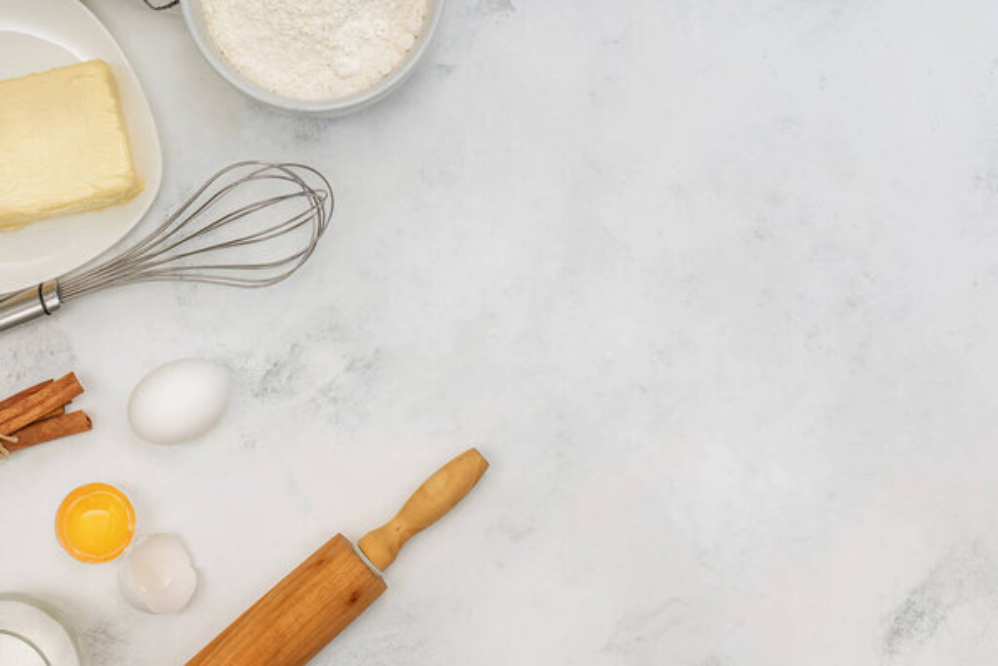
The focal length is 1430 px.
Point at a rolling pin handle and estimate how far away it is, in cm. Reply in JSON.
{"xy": [424, 506], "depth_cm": 76.9}
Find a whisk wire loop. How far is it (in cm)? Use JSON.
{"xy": [237, 222], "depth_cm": 80.0}
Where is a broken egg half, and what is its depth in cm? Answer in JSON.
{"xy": [158, 575], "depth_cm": 77.1}
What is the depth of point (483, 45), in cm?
81.0
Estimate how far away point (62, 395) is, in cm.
78.1
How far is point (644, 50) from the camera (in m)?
0.814
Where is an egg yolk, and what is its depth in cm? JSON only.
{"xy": [95, 523], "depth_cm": 77.6}
